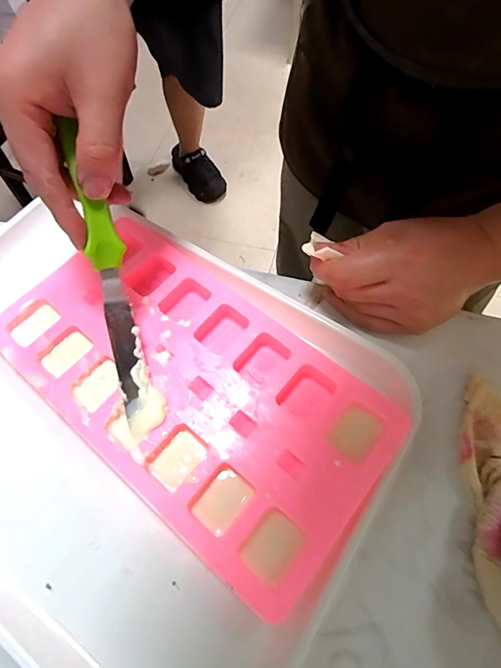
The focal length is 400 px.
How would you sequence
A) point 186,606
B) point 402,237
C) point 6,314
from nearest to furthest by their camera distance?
point 186,606
point 402,237
point 6,314

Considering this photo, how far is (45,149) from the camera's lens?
224 mm

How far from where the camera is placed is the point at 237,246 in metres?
1.42

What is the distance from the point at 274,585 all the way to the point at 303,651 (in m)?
0.04

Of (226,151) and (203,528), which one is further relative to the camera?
(226,151)

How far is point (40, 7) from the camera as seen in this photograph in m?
0.21

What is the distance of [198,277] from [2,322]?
156 mm

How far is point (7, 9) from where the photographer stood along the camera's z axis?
1698mm

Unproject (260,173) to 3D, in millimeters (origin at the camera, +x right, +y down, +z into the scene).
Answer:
(40, -648, 1601)

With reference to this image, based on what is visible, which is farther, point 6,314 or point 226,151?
point 226,151

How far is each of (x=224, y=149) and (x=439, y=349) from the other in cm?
156.5

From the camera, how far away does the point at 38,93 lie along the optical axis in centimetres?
21.1

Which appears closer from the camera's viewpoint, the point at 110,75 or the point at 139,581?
the point at 110,75

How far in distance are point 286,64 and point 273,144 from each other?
68.9cm

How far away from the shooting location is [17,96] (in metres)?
0.21

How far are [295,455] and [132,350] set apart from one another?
0.430ft

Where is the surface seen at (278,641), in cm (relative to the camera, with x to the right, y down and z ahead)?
(1.5, 16.8, 22.1)

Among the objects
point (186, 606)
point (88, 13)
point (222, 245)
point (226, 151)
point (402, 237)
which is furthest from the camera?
point (226, 151)

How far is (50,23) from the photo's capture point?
208mm

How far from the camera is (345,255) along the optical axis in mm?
284

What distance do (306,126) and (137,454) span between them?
47.0 cm

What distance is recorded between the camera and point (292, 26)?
1.98 metres

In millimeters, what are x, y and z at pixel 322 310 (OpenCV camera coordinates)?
(59, -20, 330)
